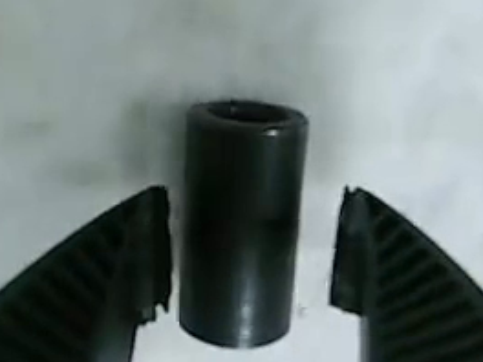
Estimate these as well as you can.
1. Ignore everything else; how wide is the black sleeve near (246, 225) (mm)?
around 17 mm
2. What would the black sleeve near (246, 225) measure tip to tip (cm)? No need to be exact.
around 4 cm
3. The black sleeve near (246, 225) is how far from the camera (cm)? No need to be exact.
around 11 cm
